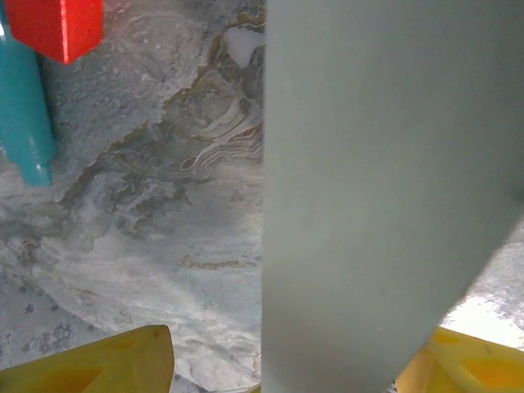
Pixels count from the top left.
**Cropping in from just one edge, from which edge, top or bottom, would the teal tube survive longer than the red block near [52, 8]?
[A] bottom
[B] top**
B

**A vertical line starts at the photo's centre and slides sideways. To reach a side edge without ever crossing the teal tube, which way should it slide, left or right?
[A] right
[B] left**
A

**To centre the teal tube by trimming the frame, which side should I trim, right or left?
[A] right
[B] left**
A

